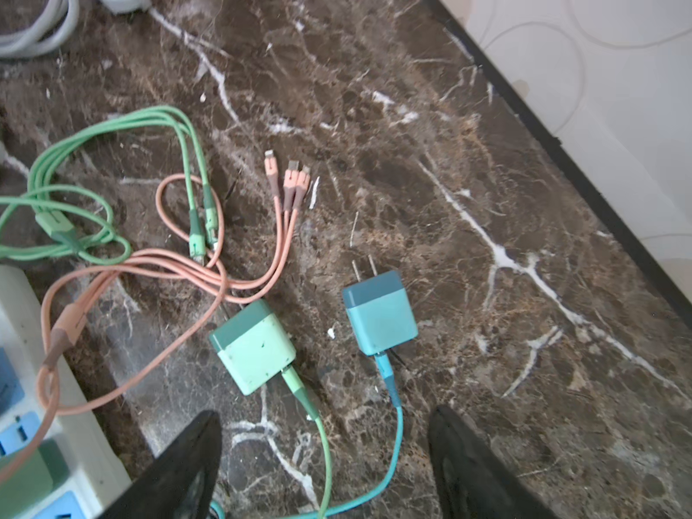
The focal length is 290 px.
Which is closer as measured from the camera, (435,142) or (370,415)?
(370,415)

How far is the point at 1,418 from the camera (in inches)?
6.05

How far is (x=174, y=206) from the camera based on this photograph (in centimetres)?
21.5

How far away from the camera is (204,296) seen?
8.21 inches

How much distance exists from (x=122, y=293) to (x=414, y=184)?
23.8 centimetres

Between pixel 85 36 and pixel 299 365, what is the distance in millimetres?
306

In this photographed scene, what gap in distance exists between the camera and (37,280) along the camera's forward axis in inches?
7.57

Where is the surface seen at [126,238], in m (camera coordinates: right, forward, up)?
(-0.164, 0.206, 0.015)

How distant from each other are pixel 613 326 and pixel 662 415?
2.77 inches

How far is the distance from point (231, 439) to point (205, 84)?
0.258 m

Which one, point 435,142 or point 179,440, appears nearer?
point 179,440

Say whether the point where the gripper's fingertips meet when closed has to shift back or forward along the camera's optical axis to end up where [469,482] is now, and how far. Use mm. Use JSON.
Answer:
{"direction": "back", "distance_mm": 24}

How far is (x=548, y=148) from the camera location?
0.906ft

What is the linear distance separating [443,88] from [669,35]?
0.142 meters

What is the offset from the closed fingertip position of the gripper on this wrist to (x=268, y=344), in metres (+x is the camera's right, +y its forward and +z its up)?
(-0.042, 0.090, -0.002)

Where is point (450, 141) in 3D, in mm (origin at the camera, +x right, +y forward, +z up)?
(89, 258, 95)

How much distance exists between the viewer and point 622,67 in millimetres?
238

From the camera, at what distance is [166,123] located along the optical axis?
219mm

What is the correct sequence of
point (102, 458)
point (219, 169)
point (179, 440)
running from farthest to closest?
point (219, 169) > point (102, 458) > point (179, 440)

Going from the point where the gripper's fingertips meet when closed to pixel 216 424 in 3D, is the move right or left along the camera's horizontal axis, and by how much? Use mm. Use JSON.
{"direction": "left", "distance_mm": 33}

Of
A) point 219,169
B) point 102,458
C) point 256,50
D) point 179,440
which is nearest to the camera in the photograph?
point 179,440

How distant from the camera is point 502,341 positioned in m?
0.236

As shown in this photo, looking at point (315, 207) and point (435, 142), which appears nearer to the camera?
point (315, 207)

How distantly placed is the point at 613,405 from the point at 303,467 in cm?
24.0

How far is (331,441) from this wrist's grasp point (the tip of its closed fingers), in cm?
13.2

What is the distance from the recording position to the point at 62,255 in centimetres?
19.7

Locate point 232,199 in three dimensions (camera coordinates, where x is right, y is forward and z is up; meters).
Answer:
(-0.090, 0.222, 0.044)
